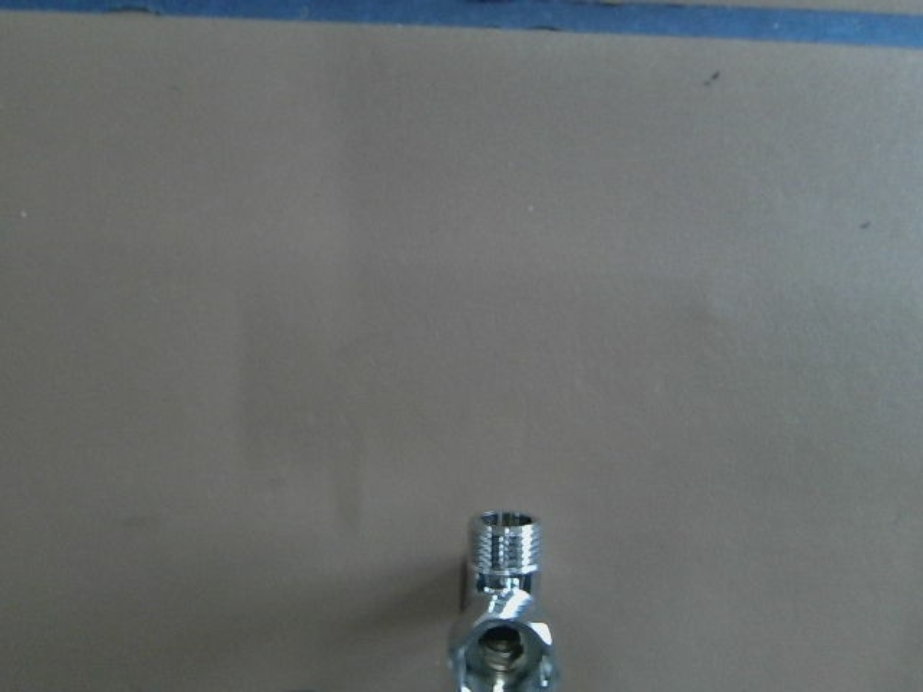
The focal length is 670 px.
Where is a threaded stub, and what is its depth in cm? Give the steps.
Location: (505, 537)
Edge pixels: (470, 542), (540, 542)
Size in pixels = 540 − 470 = 70 px
True size ≈ 1.8 cm
Depth = focal length × true size ÷ size in pixels = 670 × 1.8 ÷ 70 = 17.2 cm
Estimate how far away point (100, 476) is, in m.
0.22
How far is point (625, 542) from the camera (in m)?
0.21
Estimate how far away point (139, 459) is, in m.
0.22
